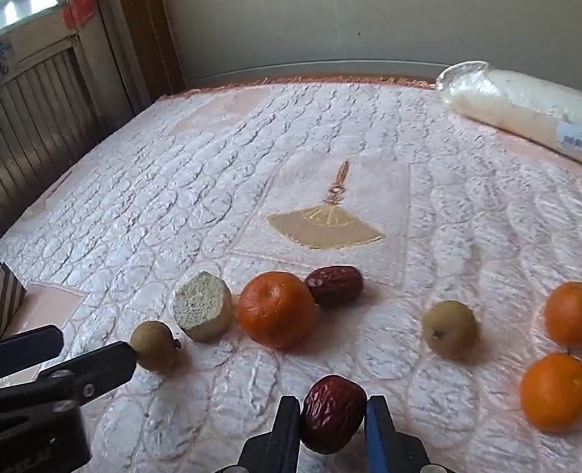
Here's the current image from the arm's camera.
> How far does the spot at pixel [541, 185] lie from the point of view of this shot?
22.7 cm
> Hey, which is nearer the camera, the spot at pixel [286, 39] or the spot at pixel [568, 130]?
The spot at pixel [568, 130]
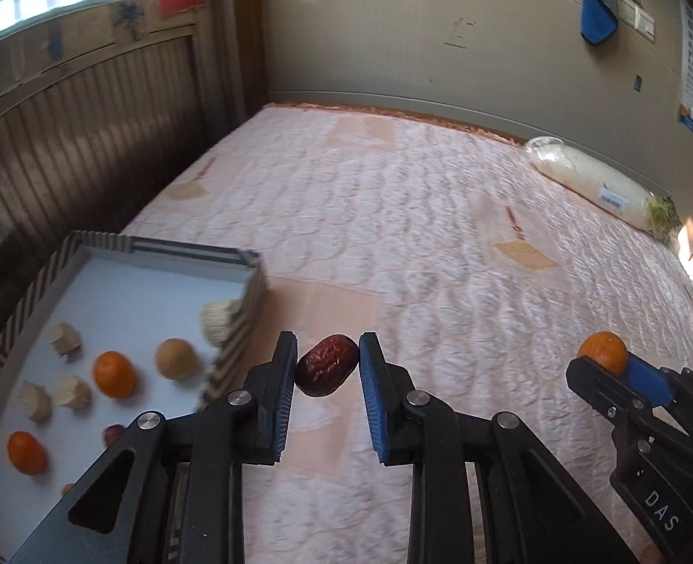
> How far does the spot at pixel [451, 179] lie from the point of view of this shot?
34.9 cm
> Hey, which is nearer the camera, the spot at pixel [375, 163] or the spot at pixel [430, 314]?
The spot at pixel [430, 314]
